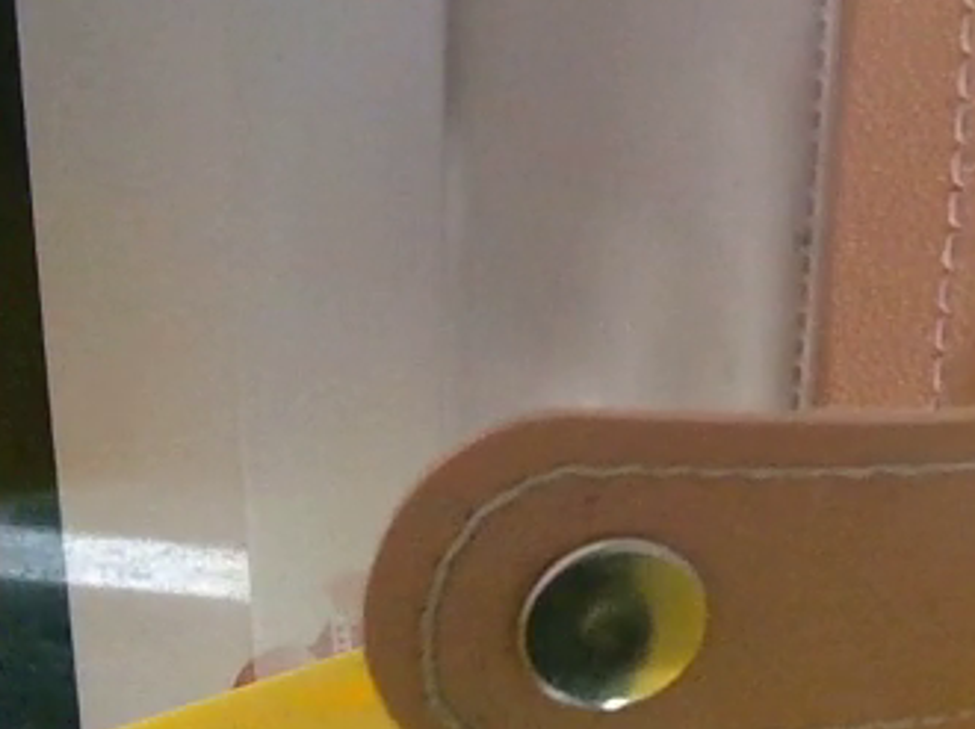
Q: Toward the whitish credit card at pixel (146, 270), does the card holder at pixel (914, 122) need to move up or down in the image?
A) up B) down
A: B
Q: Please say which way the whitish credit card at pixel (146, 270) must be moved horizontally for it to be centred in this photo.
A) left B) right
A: B
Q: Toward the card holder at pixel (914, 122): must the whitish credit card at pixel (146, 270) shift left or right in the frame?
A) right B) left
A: A
